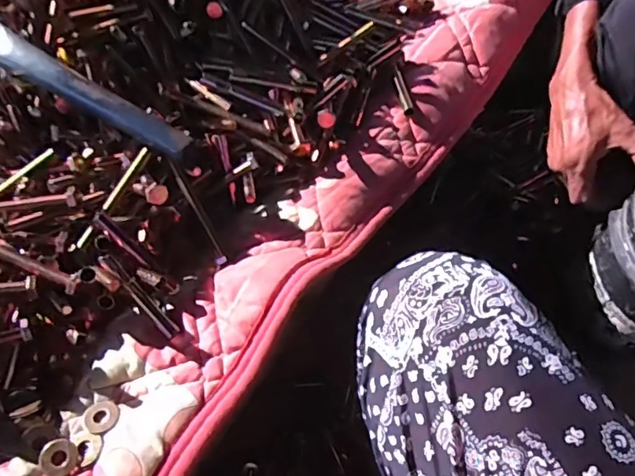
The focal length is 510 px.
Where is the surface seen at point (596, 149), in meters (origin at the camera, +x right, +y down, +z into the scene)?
(0.290, -0.091, 0.536)

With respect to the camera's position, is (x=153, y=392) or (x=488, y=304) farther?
(x=153, y=392)

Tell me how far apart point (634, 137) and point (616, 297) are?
0.545 feet

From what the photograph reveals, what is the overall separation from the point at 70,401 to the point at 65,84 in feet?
0.832

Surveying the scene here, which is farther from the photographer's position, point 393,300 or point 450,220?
point 450,220

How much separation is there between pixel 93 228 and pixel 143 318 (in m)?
0.084

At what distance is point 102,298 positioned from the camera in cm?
38.8

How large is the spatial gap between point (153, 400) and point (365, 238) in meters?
0.223

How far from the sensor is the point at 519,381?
30.5 centimetres

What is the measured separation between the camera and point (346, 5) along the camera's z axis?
2.024 feet

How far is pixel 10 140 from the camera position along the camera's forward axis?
18.13 inches

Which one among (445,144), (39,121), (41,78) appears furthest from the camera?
(445,144)

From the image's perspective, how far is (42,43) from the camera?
47.0cm

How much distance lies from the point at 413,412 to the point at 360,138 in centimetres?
28.2

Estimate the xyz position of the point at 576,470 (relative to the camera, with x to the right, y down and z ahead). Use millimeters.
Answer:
(150, 135, 286)

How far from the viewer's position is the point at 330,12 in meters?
0.584

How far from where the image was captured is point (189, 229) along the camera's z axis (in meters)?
0.509

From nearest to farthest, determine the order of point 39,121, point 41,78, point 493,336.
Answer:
point 493,336 → point 41,78 → point 39,121

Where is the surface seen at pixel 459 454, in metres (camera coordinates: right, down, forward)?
(0.089, 0.136, 0.310)

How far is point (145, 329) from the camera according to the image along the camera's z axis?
0.403m

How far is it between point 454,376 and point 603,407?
0.094 m

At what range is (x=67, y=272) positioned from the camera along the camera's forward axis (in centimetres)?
40.7

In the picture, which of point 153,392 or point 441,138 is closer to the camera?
point 153,392
